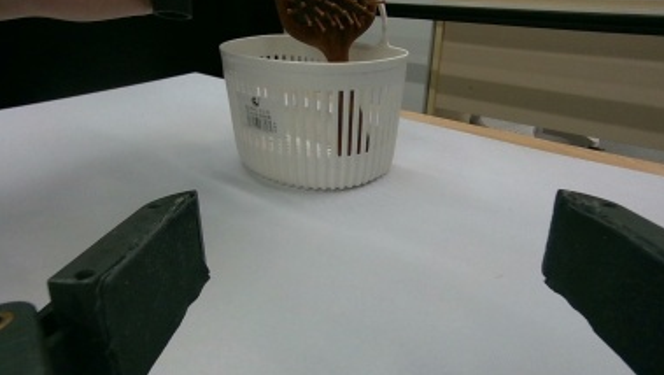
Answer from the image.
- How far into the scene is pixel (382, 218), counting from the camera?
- The range from the camera to pixel (382, 218) is 10.8 inches.
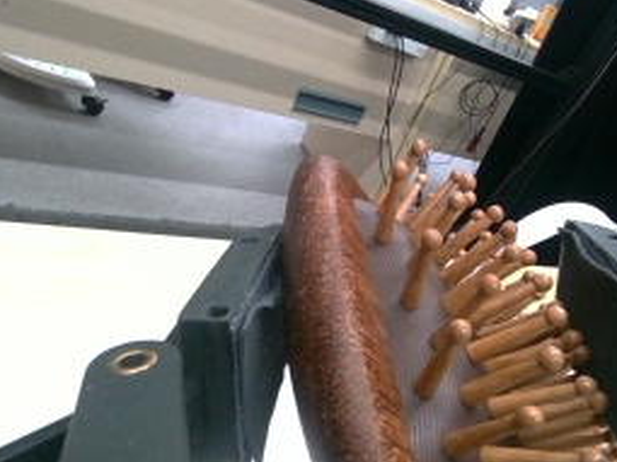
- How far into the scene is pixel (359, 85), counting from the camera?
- The range from the camera to pixel (359, 85) is 55.9 inches.
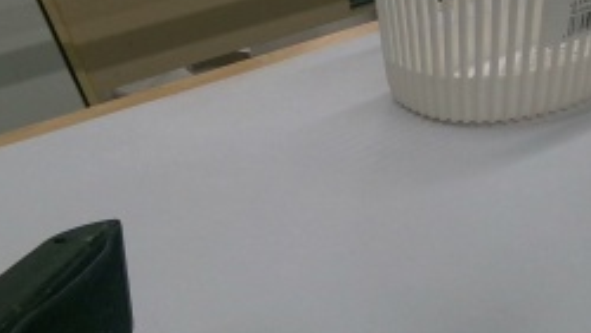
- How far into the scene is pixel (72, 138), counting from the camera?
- The range from the camera to pixel (72, 138) is 15.5 inches.
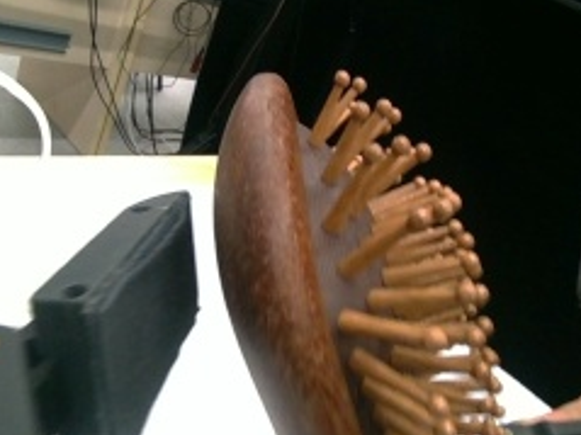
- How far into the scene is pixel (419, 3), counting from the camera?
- The range from the camera to pixel (419, 3) is 51.6 inches.
